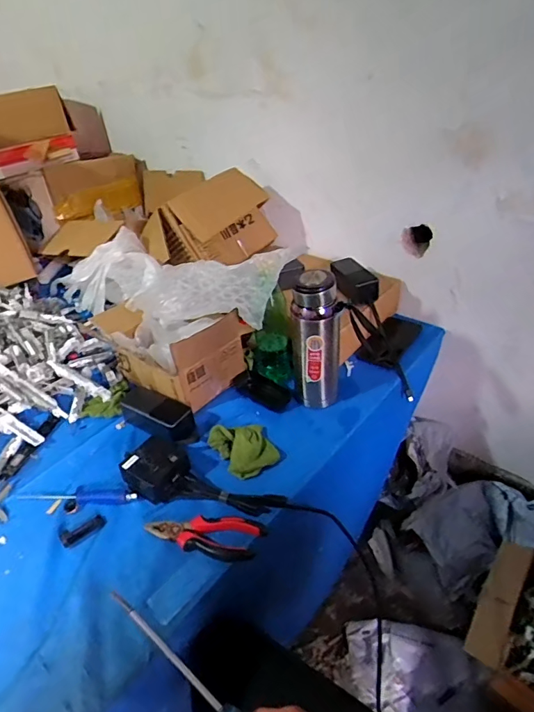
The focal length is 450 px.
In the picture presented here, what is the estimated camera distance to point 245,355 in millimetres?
861

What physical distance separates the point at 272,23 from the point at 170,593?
3.372ft

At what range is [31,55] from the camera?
1.584 meters

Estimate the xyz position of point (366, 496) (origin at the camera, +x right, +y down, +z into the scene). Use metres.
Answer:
(0.234, 0.328, 1.046)

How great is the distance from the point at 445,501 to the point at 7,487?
911mm

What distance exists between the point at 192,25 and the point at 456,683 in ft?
5.058

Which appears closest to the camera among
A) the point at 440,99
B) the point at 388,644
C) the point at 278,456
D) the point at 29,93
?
the point at 278,456

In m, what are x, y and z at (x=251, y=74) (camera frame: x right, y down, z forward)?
(-0.034, -0.606, 0.960)

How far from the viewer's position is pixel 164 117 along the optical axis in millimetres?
1198

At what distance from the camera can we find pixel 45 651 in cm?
49.6

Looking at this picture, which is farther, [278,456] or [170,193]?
[170,193]

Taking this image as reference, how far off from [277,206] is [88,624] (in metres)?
0.913

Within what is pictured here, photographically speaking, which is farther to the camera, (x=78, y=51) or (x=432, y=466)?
(x=78, y=51)

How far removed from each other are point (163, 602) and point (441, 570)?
746 millimetres

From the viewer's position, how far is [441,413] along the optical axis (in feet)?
3.459

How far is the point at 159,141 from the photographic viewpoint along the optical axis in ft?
4.122

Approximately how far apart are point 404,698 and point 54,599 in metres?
0.800

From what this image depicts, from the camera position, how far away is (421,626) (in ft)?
3.336

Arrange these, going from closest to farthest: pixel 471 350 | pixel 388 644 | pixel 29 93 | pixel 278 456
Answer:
pixel 278 456 < pixel 471 350 < pixel 388 644 < pixel 29 93

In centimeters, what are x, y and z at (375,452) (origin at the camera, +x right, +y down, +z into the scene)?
(25.6, 22.9, 105.6)

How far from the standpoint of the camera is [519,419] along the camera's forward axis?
975 millimetres

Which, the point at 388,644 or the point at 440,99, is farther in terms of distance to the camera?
the point at 388,644

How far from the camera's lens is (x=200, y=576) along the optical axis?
1.816ft
